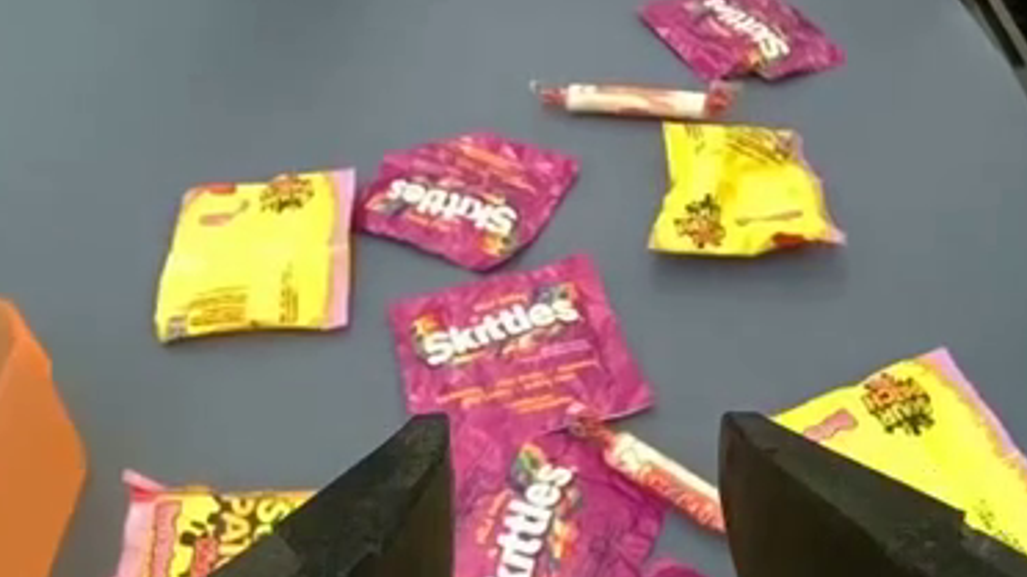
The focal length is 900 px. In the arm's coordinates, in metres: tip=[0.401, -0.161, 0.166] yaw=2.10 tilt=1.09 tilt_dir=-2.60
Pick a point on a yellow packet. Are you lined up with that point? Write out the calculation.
Yellow packet: at (744, 208)
Going straight down, the gripper lands: below the picture
Offset right in the picture ≈ 0.080 m
Offset up in the picture ≈ 0.204 m
Picture right, in the arm's axes = (cos(yaw), sin(yaw)) = (cos(2.10), sin(2.10)) = (-0.505, 0.863)
Picture up, in the arm's axes = (-sin(yaw), cos(yaw)) = (-0.863, -0.505)
Move = offset right × picture right + offset up × picture up = 0.080 × (-0.505, 0.863) + 0.204 × (-0.863, -0.505) = (-0.216, -0.034) m
New position = tip + move = (0.401, -0.161) + (-0.216, -0.034) = (0.185, -0.195) m
Length of the move = √((-0.216)² + (-0.034)²) = 0.219 m
Lined up (within 0.02 m)? 0.219 ≥ 0.02, so no
